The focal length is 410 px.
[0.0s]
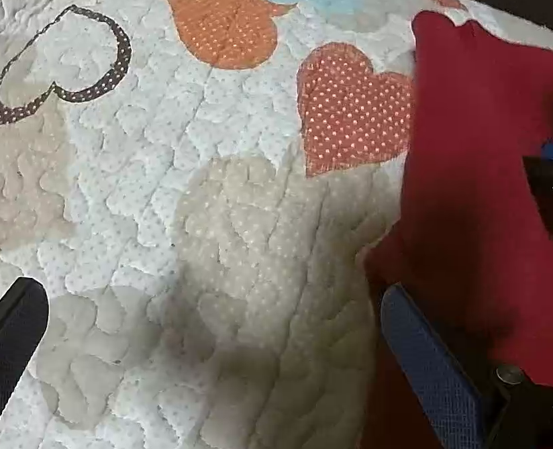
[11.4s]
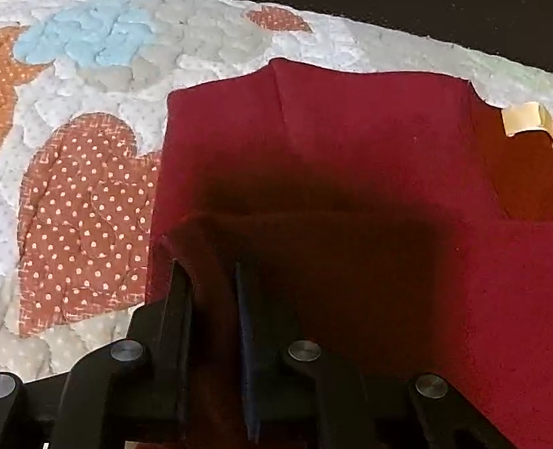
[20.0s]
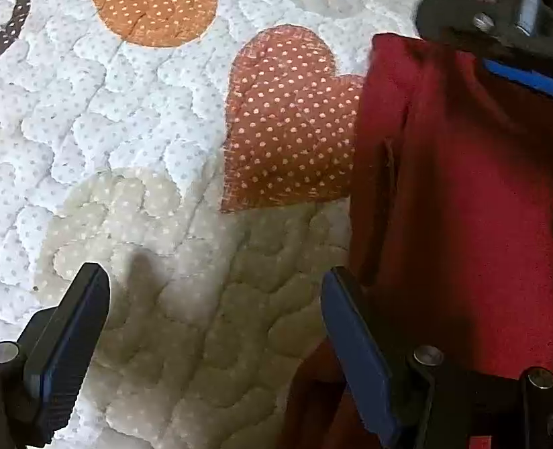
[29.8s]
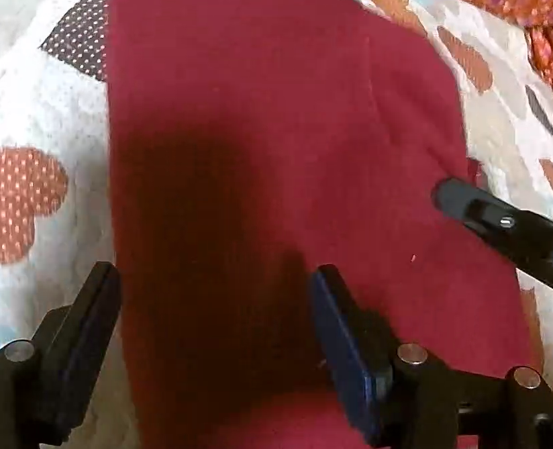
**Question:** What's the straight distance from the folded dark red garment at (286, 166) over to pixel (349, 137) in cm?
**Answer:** It comes to 3.7 centimetres.

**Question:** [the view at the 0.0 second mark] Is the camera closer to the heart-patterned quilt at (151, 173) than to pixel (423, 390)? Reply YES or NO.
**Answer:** NO

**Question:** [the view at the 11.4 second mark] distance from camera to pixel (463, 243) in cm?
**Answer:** About 15.0 centimetres from the camera.

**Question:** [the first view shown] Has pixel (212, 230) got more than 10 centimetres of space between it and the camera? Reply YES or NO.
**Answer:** YES

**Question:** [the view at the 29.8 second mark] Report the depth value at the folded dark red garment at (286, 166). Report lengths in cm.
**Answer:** The folded dark red garment at (286, 166) sits about 17.6 centimetres away.

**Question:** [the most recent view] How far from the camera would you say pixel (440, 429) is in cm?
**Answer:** Pixel (440, 429) sits about 6.4 centimetres away.

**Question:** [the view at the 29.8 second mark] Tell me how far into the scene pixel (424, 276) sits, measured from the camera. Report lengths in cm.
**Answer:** About 17.7 centimetres from the camera.

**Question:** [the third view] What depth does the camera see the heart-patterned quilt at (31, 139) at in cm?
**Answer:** About 14.9 centimetres from the camera.

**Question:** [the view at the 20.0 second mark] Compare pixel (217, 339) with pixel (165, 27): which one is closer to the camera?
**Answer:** Pixel (217, 339) sits closer.

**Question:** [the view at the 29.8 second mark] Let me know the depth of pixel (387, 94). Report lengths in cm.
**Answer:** It's about 20.9 centimetres away.

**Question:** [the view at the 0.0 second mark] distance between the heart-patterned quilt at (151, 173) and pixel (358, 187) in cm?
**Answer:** That's roughly 11.1 centimetres.

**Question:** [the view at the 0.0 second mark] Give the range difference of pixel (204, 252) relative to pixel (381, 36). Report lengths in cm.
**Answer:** Estimated -7.0 centimetres.

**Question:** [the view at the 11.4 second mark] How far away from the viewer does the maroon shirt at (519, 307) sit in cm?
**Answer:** 14.2 centimetres.

